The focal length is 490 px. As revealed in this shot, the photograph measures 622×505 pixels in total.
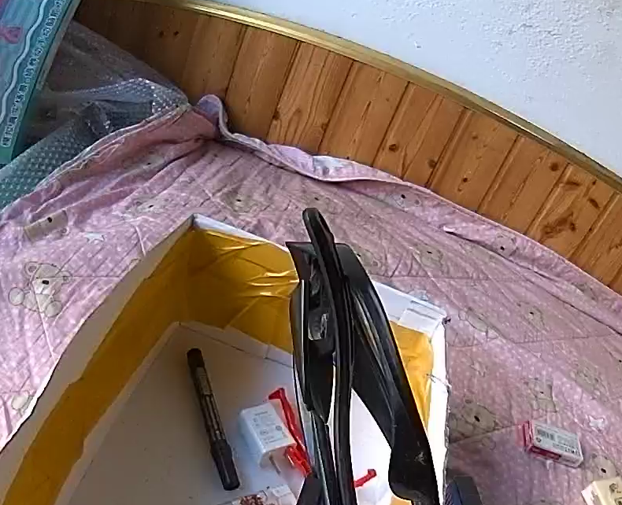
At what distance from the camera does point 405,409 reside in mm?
117

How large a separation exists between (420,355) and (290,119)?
512mm

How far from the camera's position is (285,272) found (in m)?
0.388

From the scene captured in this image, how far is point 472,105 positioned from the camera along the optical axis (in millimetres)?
686

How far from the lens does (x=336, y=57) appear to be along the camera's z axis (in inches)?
28.09

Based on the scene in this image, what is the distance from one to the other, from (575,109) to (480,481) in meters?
0.566

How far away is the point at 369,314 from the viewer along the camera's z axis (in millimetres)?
128

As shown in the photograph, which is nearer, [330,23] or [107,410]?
[107,410]

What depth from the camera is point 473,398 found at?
1.557ft

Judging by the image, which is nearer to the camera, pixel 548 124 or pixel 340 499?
pixel 340 499

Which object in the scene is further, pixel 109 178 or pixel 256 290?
pixel 109 178

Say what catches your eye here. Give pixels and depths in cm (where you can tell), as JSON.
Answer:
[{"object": "white charger", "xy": [264, 432], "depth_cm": 34.8}, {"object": "black marker", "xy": [212, 416], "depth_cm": 35.6}, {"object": "black glasses", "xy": [358, 381]}]

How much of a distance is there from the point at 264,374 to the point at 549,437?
11.85 inches

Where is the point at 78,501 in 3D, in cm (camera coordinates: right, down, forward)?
(-16.9, 15.8, 27.5)

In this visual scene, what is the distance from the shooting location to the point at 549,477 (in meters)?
0.405

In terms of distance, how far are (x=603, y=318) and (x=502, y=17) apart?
20.81 inches

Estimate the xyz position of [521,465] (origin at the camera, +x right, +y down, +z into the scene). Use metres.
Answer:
(0.208, 0.207, 0.412)

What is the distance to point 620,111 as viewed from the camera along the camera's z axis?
2.020ft
